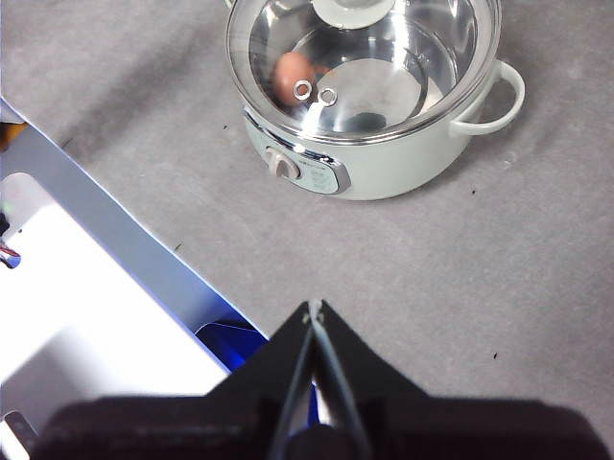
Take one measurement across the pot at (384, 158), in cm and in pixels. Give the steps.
Actual size ≈ 23.2 cm
Edges: (244, 100), (524, 100)
Apparent size = 524 - 244 = 280 px
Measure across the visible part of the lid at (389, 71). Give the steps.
Actual size ≈ 21.7 cm
Edges: (233, 71), (486, 71)
Apparent size = 486 - 233 = 253 px
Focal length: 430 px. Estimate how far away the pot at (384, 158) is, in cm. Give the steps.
Distance = focal length * actual size / apparent size = 430 * 23.2 / 280 = 35.6 cm
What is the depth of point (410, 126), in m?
0.343
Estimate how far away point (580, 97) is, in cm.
47.3
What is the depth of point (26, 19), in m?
0.650
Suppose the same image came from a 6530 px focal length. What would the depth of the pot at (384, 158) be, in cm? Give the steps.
Distance = focal length * actual size / apparent size = 6530 * 23.2 / 280 = 541.1 cm
